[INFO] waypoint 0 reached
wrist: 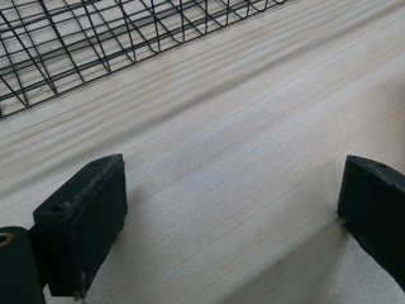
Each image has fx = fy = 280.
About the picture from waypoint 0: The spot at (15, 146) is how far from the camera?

12.1 centimeters

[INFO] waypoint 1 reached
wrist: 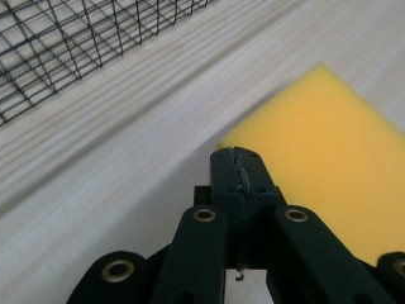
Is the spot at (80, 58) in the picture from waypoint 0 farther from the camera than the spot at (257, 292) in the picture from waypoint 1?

Yes

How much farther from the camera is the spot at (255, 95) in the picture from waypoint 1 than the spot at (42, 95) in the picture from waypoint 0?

2.4 centimeters

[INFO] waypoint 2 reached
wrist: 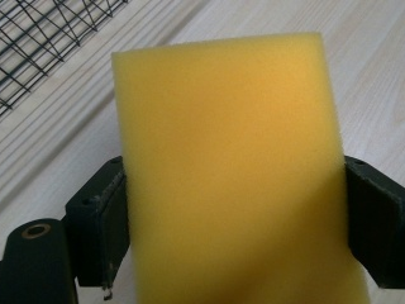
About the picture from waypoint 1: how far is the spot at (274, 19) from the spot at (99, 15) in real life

11.4 centimeters

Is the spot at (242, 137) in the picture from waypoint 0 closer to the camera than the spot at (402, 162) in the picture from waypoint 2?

Yes

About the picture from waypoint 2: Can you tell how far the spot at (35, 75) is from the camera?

14.9 centimeters

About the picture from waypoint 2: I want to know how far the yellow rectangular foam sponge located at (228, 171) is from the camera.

7.4 centimeters

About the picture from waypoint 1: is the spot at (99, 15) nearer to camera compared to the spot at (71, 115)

No

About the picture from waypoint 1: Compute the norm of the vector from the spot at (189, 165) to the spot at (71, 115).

6.5 centimeters

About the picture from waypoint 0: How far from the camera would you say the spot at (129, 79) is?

13.8 centimeters

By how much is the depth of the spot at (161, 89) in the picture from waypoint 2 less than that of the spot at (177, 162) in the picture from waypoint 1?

6.3 centimeters

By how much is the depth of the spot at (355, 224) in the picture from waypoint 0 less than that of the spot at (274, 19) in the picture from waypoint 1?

10.3 centimeters

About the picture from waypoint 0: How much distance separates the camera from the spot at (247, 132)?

12.2 centimeters

